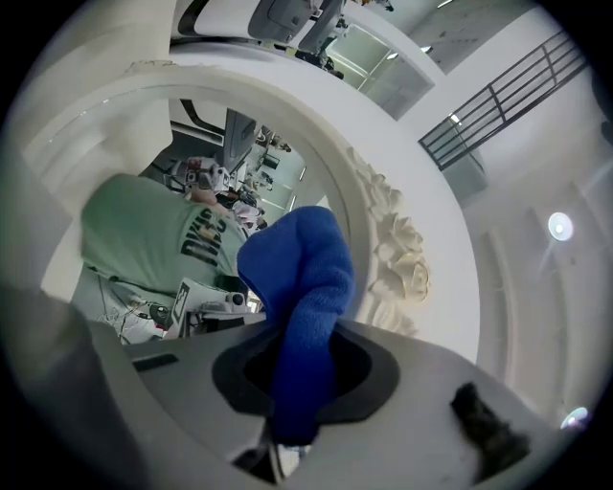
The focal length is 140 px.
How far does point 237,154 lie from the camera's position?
795 millimetres

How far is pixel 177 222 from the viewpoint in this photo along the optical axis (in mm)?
392

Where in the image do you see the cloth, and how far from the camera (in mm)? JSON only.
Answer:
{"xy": [302, 288], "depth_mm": 99}

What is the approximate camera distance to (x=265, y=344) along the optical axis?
0.070 meters

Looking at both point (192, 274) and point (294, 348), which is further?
point (192, 274)

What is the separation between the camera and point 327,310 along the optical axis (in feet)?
0.278

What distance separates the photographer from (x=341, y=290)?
0.307 feet

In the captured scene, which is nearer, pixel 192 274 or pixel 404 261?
pixel 404 261

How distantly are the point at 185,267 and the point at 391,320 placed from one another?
534 millimetres

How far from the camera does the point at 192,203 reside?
0.461 metres

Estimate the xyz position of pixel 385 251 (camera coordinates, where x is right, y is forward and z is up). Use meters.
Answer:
(0.077, 0.134, -0.005)

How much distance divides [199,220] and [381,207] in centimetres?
55.9

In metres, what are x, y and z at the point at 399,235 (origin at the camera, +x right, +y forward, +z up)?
(0.100, 0.143, 0.011)

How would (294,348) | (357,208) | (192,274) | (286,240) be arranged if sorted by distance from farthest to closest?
(192,274) > (357,208) > (286,240) > (294,348)

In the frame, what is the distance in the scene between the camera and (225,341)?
63mm

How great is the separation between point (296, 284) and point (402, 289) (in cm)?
9.7

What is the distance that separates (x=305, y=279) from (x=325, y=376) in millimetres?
62

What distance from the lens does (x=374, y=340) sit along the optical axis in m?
0.065
